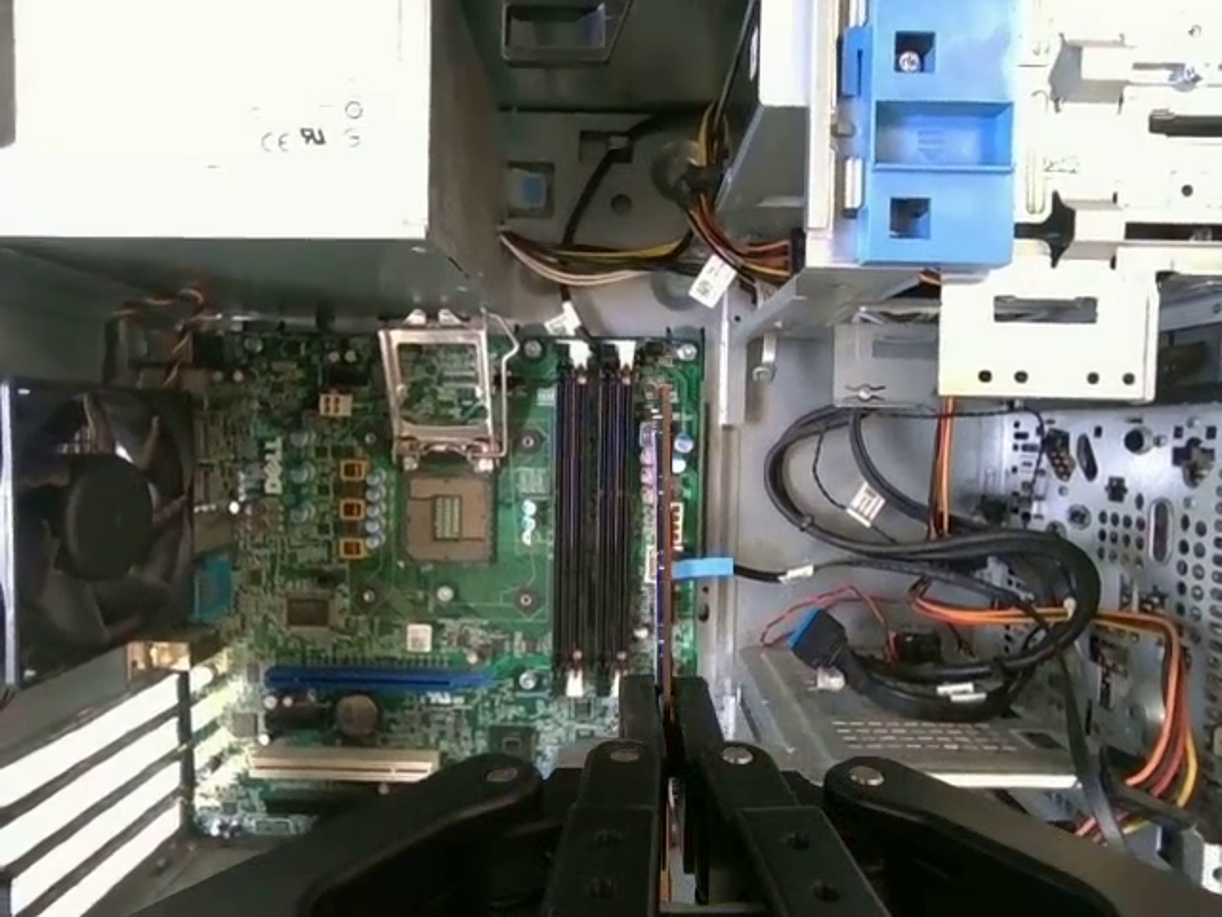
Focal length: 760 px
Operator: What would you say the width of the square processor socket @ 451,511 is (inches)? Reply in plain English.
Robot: A gripper closing on the square processor socket @ 451,511 needs an opening of about 1.6 inches.
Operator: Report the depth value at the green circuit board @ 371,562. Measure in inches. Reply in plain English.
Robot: In camera coordinates, the green circuit board @ 371,562 has a depth of 14.2 inches.
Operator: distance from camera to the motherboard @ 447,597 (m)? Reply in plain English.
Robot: The motherboard @ 447,597 lies at roughly 0.357 metres from the camera.
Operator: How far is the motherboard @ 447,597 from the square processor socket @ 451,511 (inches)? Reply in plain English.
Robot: Taking depth into account, the motherboard @ 447,597 and the square processor socket @ 451,511 are 1.6 inches apart.
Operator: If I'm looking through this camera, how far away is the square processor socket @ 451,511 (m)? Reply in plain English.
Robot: The square processor socket @ 451,511 is at a depth of 0.358 metres.
